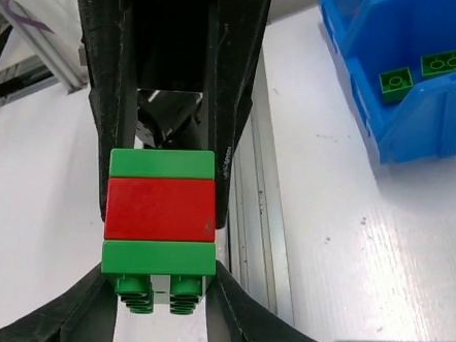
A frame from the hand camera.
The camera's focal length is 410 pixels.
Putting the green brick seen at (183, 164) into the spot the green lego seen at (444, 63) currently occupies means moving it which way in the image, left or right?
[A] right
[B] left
[A]
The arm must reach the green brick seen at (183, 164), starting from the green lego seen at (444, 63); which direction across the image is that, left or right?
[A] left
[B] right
[A]
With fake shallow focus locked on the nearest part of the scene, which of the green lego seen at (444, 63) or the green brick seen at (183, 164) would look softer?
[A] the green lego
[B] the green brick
[A]
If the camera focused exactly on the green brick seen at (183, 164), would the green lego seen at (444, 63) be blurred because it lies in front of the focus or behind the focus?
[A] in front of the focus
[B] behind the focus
[B]
